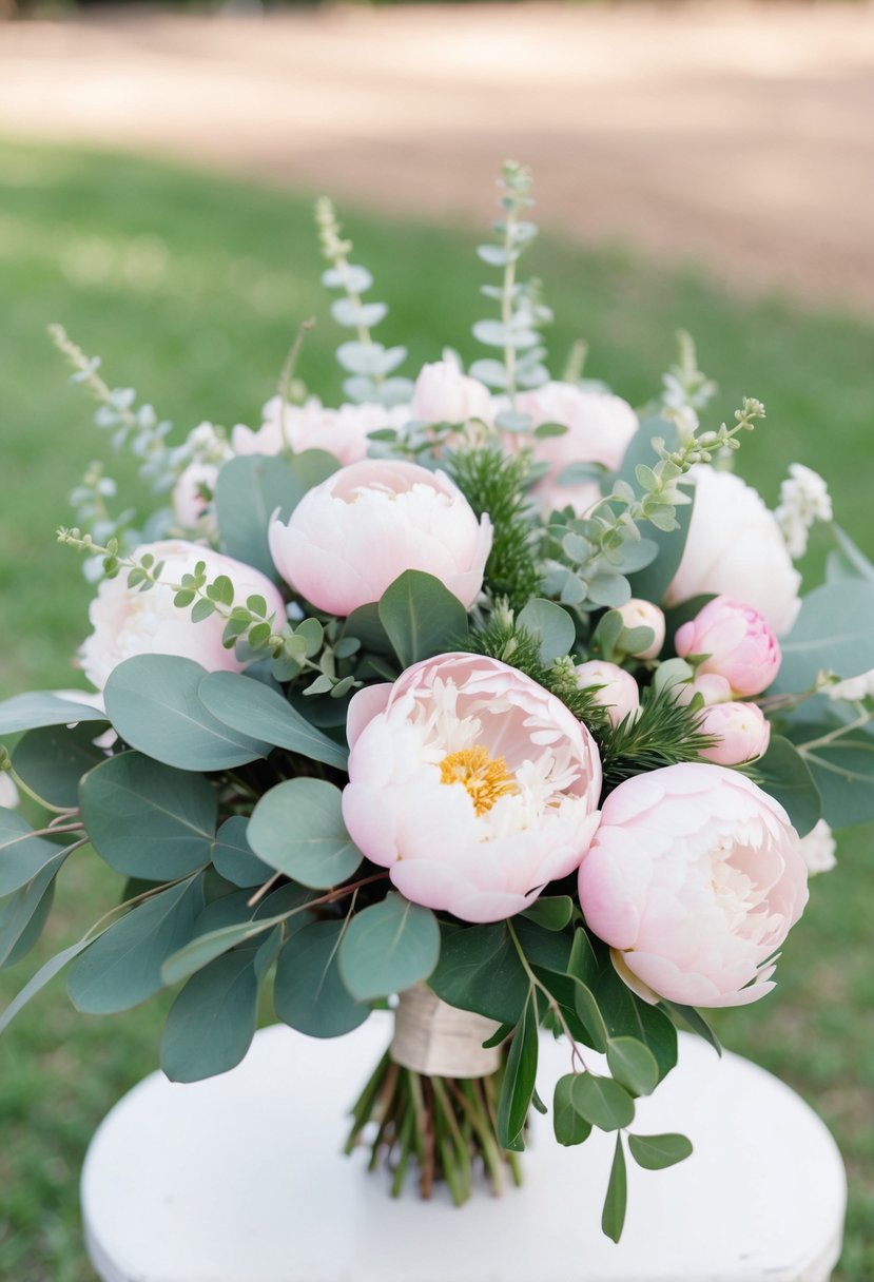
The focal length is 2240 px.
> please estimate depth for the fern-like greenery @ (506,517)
98.1cm
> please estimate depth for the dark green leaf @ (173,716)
90.9cm
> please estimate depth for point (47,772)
98.6cm
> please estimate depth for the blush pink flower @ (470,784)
86.3cm
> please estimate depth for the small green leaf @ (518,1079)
88.5cm
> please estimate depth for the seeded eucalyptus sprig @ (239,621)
90.0cm
